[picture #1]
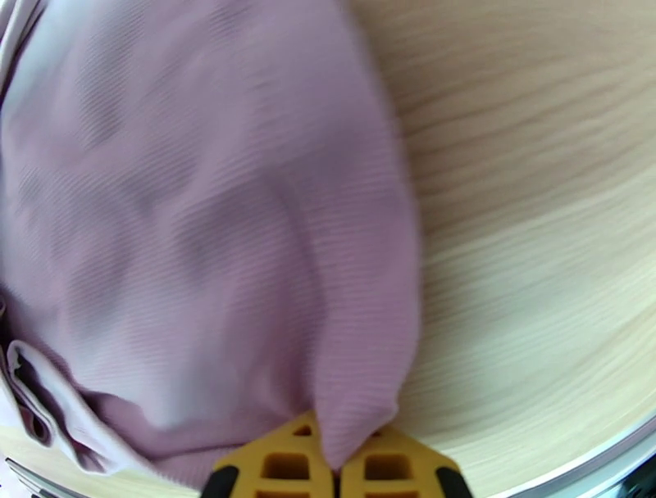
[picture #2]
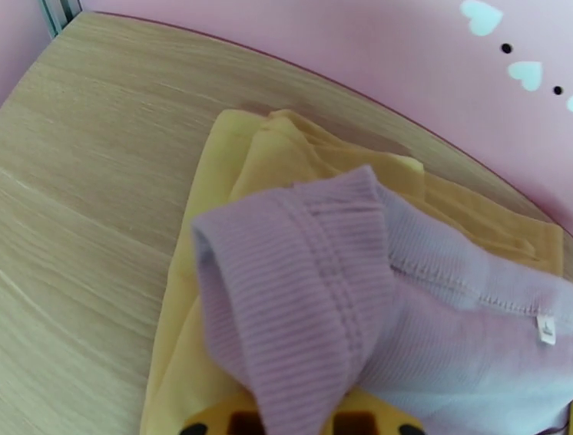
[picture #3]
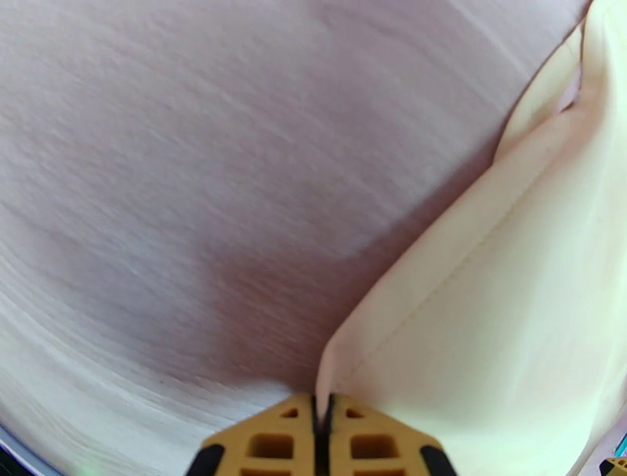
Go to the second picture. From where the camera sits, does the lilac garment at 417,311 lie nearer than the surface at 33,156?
yes
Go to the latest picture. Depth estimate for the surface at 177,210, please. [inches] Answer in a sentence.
I'd estimate 3.3 inches.
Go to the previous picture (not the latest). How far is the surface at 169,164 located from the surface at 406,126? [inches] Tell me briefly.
Best guess: 5.9 inches.
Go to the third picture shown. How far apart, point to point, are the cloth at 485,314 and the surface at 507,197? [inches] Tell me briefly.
Somewhere around 1.7 inches.
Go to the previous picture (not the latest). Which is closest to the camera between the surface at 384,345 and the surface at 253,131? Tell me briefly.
Looks like the surface at 384,345.
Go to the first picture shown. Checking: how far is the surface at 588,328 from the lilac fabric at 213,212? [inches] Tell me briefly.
~4.2 inches
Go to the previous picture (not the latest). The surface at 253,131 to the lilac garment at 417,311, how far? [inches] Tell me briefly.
Somewhere around 4.7 inches.
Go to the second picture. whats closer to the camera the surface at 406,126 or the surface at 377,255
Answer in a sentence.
The surface at 377,255 is closer to the camera.
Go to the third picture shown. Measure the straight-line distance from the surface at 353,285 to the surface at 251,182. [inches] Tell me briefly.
Roughly 1.7 inches in a straight line.
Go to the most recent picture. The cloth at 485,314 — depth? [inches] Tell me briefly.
Approximately 4.2 inches.
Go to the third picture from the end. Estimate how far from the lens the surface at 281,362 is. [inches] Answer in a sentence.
I'd estimate 3.3 inches.
